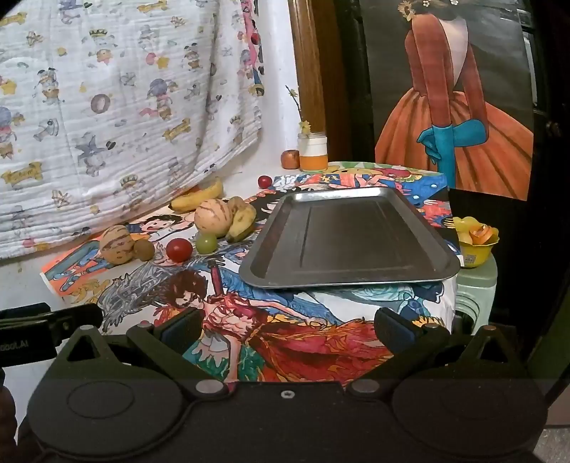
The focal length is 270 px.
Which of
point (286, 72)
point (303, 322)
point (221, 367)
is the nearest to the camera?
point (221, 367)

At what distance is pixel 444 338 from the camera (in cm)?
7.3

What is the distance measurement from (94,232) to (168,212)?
155 mm

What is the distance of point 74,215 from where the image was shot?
1.057 feet

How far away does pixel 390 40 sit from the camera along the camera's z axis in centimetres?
66.6

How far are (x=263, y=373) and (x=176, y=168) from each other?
450mm

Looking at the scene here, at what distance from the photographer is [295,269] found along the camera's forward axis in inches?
10.40

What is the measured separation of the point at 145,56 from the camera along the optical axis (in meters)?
0.346

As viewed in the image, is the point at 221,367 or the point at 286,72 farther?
the point at 286,72

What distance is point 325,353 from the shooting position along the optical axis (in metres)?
0.164

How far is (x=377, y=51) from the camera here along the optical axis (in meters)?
0.712

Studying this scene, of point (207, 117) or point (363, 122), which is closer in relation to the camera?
point (207, 117)

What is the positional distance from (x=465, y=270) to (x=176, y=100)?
842mm

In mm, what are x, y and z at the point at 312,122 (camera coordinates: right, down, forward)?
(75, -375, 750)

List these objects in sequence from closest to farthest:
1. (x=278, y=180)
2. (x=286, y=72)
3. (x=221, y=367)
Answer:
1. (x=221, y=367)
2. (x=278, y=180)
3. (x=286, y=72)

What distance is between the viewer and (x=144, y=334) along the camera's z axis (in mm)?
76

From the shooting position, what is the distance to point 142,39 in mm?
325

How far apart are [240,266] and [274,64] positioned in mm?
743

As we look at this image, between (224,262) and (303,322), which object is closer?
(303,322)

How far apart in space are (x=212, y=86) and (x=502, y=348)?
0.659 metres

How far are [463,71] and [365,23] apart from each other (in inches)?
15.11

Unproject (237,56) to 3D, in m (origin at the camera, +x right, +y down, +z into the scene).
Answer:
(-0.128, -0.479, 0.541)

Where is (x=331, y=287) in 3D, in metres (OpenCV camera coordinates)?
(0.038, 0.036, 0.230)
